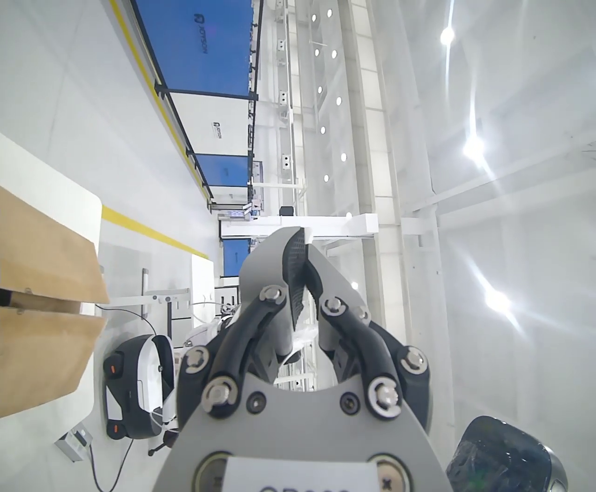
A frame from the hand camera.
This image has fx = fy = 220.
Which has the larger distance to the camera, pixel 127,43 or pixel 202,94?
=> Pixel 202,94
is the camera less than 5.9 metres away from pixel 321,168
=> No
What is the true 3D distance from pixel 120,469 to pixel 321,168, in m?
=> Roughly 10.31 metres
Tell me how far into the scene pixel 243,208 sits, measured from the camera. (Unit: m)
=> Roughly 6.68 metres
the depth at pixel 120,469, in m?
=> Roughly 1.52 metres
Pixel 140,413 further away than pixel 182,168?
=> No
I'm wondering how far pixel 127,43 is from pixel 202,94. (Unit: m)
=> Roughly 0.91 metres
